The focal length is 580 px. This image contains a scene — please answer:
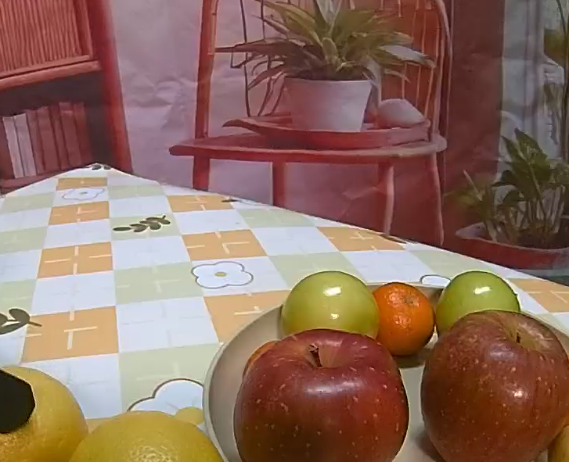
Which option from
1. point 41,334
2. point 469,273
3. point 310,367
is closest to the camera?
point 310,367

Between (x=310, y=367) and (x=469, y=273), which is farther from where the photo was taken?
(x=469, y=273)

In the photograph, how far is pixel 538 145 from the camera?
1.026 metres

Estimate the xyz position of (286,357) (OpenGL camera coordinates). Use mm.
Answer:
(1, -43, -197)

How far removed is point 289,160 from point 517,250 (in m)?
0.496

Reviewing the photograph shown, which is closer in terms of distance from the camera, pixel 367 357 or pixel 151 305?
pixel 367 357

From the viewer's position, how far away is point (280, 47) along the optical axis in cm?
87.2

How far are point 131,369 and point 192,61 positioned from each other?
0.655 metres

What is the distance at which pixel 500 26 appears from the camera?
932mm

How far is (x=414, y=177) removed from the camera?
99.8 centimetres

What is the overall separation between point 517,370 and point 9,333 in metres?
0.277

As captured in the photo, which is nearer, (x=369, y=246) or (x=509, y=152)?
(x=369, y=246)

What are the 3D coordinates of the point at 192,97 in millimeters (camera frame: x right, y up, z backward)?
(-130, 206, -871)

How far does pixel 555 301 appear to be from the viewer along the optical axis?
0.382 metres

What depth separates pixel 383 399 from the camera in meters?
0.180

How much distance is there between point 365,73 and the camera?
0.915m

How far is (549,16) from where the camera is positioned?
3.086 ft

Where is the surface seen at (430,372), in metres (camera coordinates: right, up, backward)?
(0.057, -0.051, -0.215)

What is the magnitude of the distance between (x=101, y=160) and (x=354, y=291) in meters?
0.678

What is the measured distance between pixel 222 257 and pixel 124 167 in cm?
51.2

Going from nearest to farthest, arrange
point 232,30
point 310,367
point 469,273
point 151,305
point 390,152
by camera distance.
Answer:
point 310,367, point 469,273, point 151,305, point 232,30, point 390,152

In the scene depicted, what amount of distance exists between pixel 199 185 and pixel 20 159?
0.924ft

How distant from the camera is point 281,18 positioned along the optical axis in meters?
0.857
